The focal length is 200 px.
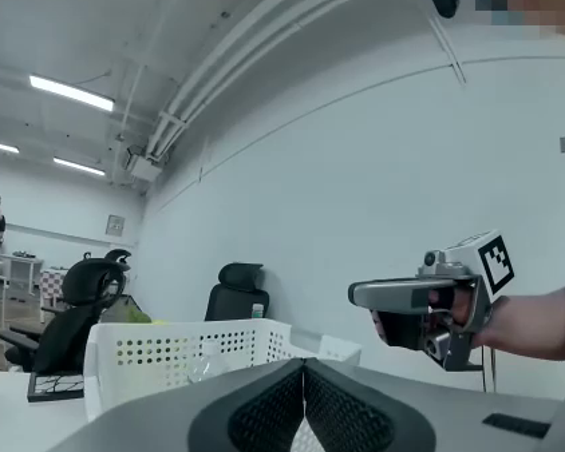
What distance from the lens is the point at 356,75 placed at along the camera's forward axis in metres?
1.12

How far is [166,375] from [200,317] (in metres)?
1.59

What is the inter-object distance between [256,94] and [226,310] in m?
2.09

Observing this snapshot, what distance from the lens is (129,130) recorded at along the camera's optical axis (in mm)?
3222

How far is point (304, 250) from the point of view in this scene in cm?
103.4

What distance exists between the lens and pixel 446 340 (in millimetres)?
153

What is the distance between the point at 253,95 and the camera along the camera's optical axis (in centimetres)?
204.5

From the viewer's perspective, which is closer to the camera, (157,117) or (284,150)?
(284,150)

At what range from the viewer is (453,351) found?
14.5cm

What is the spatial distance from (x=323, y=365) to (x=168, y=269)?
9.816 ft

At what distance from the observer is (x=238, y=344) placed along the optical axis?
38.4 centimetres

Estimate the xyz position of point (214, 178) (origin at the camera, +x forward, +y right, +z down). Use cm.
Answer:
(208.2, -69.8, -50.1)

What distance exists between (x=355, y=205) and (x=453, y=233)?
0.43 meters

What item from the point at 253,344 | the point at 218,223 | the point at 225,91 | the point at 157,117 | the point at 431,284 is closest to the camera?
the point at 431,284

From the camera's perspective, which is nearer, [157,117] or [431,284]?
[431,284]

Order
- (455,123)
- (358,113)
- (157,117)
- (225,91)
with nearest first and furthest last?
(455,123)
(358,113)
(225,91)
(157,117)

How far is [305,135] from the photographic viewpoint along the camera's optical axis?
127.5 centimetres

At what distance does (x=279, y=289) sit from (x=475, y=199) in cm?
100.5

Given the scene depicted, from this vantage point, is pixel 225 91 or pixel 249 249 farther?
pixel 225 91

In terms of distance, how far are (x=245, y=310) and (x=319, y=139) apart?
107.8cm

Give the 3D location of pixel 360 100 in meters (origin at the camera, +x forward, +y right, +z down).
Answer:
(1.042, 0.425, -0.729)

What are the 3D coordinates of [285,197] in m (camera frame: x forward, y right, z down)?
(1.242, 0.019, -0.176)

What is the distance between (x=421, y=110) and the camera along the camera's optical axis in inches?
30.75
